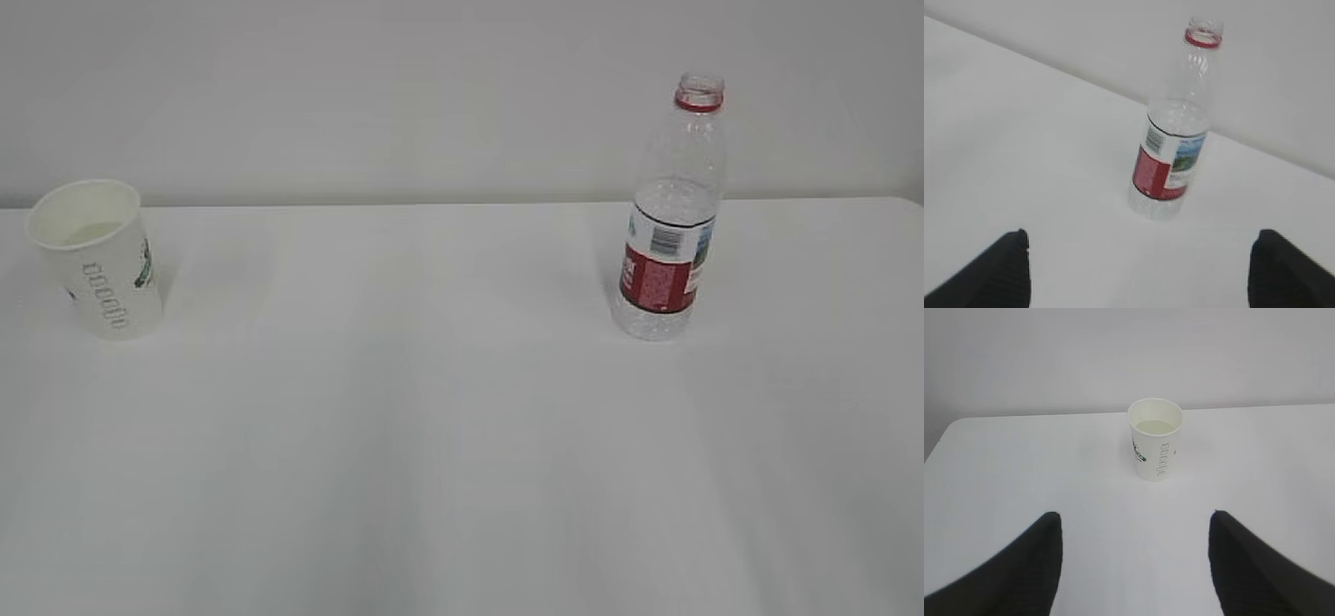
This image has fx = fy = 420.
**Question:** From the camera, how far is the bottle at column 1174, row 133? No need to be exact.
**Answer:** 393 millimeters

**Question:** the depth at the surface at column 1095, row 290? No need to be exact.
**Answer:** 389 millimeters

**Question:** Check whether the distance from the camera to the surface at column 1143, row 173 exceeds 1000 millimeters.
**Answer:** no

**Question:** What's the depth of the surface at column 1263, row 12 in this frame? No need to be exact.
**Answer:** 526 millimeters

